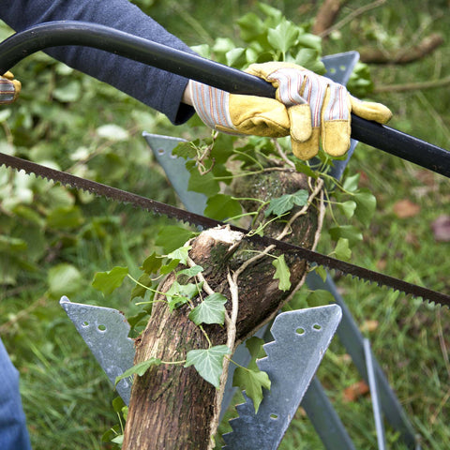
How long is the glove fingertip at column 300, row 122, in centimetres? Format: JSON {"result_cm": 4.3}
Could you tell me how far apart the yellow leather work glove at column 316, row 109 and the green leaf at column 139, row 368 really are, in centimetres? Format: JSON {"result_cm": 36.4}
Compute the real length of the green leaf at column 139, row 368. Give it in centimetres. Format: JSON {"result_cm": 5.2}
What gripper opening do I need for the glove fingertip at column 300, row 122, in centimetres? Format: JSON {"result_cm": 2.4}
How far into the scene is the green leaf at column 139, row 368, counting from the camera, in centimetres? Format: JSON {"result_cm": 92.5}
